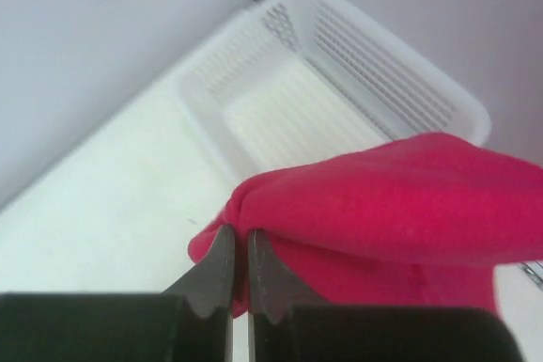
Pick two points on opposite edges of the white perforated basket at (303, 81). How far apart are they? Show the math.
True size ≈ 31.5 cm
Edges: (181, 93), (422, 57)
Apparent size = √((422 - 181)² + (93 - 57)²) = 244 px
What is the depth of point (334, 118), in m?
0.525
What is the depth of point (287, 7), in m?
0.531
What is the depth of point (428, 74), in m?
0.400
